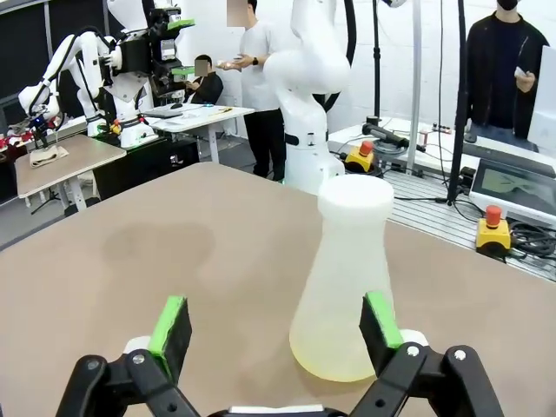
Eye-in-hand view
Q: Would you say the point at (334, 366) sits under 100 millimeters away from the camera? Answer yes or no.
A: no
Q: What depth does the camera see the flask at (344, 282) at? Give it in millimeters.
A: 211
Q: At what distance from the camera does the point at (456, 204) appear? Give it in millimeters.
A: 792
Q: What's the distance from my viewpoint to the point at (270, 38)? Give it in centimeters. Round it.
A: 214
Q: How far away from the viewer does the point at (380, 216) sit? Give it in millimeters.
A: 189
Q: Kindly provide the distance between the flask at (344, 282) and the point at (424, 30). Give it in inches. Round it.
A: 99
